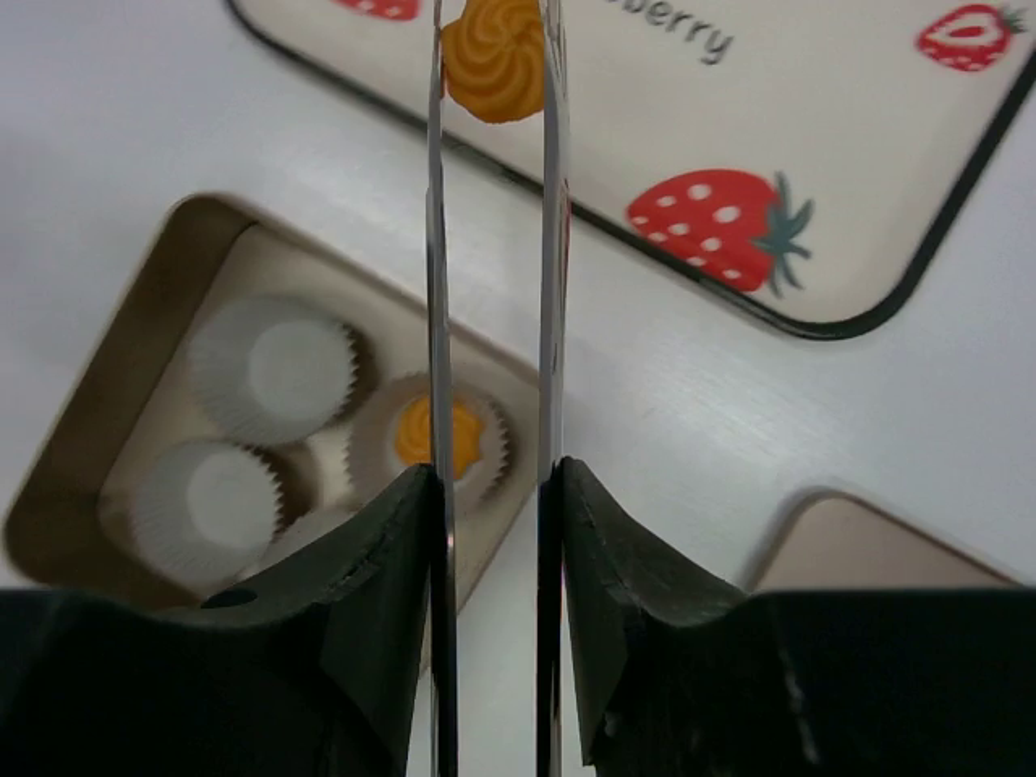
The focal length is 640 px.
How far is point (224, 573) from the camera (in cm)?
28.7
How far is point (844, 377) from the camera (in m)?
0.293
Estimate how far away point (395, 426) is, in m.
0.301
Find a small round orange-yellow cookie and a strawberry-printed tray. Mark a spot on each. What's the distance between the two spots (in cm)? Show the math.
Small round orange-yellow cookie: pixel (494, 44), depth ≈ 15.3 cm
Strawberry-printed tray: pixel (789, 149), depth ≈ 28.9 cm
Offset across the image ≈ 13.1 cm
Depth offset = 28.9 − 15.3 = 13.6 cm
Distance = √(offset across the image² + depth offset²) = √(13.1² + 13.6²) = 18.9 cm
